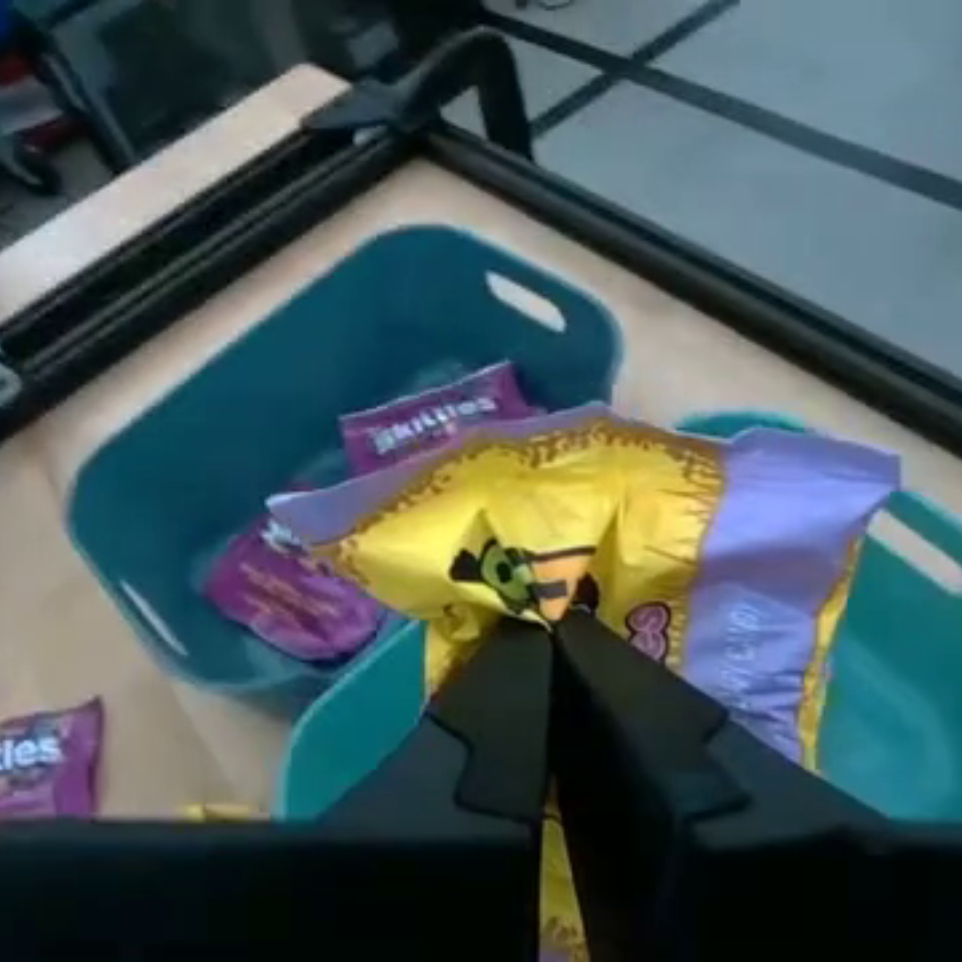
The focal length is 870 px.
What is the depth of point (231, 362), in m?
0.367
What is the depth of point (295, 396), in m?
0.397
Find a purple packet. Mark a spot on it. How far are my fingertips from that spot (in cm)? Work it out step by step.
Where the fingertips would meet: at (547, 633), depth ≈ 10.9 cm
Purple packet: at (418, 423), depth ≈ 39.9 cm
Ahead = object depth − fingertip depth = 39.9 − 10.9 = 29.0 cm
Right of the fingertips ≈ -3.1 cm
Down from the fingertips ≈ -4.7 cm
Straight-line distance = √(ahead² + right² + down²) = √(29.0² + (-3.1)² + (-4.7)²) = 29.5 cm
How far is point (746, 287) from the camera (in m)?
0.412
